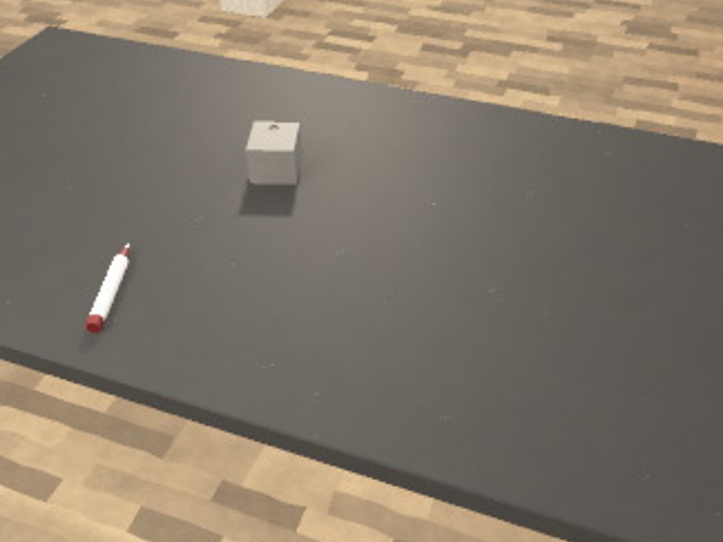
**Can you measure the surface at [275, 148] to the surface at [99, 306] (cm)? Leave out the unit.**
29.5

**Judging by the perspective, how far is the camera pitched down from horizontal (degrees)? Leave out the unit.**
42

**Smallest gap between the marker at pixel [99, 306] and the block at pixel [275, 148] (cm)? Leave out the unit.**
17.9

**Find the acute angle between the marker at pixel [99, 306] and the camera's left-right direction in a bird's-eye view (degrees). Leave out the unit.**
87

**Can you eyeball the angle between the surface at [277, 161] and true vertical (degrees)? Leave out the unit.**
2

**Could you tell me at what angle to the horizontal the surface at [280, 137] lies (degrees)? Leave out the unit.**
1

